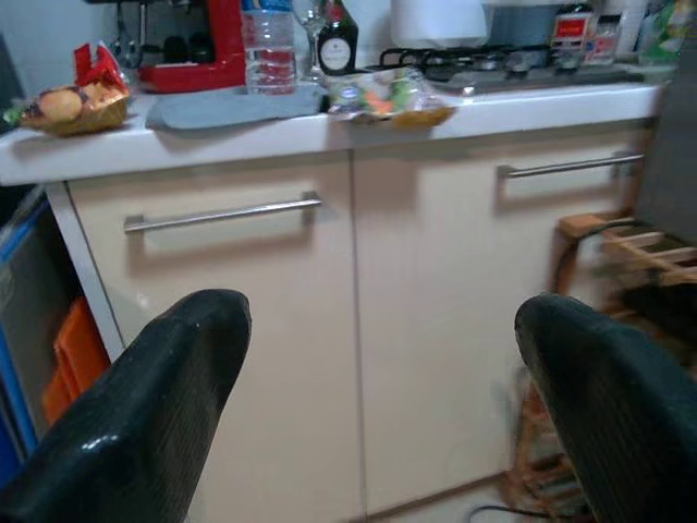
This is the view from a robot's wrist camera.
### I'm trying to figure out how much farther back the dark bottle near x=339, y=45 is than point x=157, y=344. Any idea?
75.6cm

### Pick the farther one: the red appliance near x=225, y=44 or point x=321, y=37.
point x=321, y=37

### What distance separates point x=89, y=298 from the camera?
43.8cm

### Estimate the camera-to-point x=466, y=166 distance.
51.4cm

